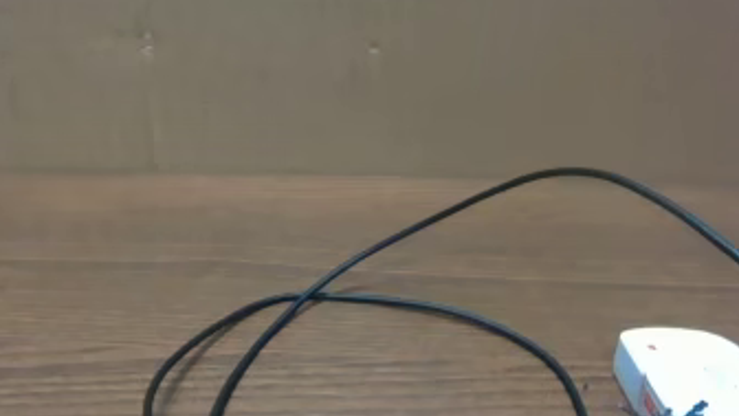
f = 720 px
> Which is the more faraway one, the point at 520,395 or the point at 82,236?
point at 82,236
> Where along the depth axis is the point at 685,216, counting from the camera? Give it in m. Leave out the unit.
0.571
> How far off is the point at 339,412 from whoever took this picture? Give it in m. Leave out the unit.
0.368
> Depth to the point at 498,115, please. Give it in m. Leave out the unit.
0.618
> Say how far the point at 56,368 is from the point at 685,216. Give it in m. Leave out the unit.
0.461
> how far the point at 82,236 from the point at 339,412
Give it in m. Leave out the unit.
0.266
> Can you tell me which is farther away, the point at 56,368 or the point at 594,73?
point at 594,73
